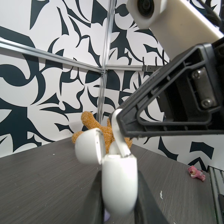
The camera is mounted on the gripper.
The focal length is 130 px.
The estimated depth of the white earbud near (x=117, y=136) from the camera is 8.7 centimetres.
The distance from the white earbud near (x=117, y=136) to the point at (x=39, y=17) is 69.4 centimetres.
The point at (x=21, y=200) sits 35.2 centimetres from the camera.
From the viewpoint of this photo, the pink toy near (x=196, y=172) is 51.4 centimetres away.
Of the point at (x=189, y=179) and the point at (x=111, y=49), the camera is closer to the point at (x=189, y=179).
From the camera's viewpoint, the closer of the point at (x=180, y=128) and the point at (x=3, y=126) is the point at (x=180, y=128).
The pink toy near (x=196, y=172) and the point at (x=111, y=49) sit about 85.3 centimetres from each other.
